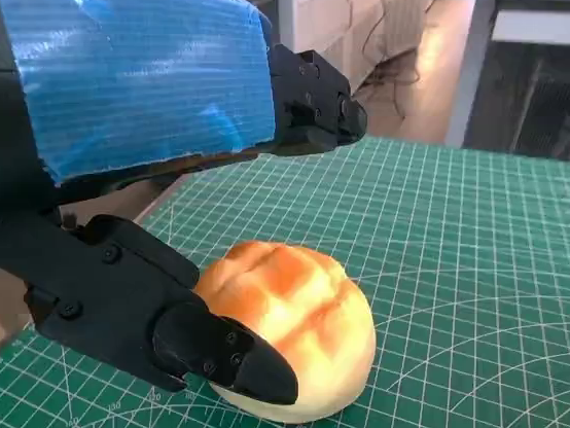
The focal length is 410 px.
Prompt: depth check: pixel 387,104 vs pixel 515,404, which is farther
Response: Pixel 387,104.

Prompt: Tell me which of pixel 60,304 and the bun seen at 301,313 sits nearer to the lens.
Response: Pixel 60,304.

Prompt: Estimate how far from the lens pixel 506,218 is.
Response: Approx. 25 cm.

